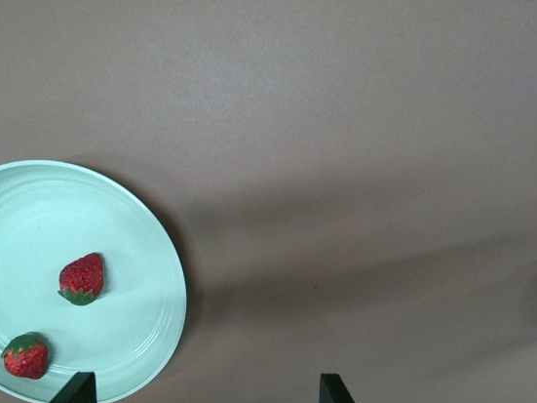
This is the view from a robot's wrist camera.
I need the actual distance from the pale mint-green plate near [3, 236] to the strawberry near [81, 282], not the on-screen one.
~7.9 cm
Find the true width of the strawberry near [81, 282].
~3.0 cm
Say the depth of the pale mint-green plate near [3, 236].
~29.3 cm
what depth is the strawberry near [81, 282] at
~27.3 cm
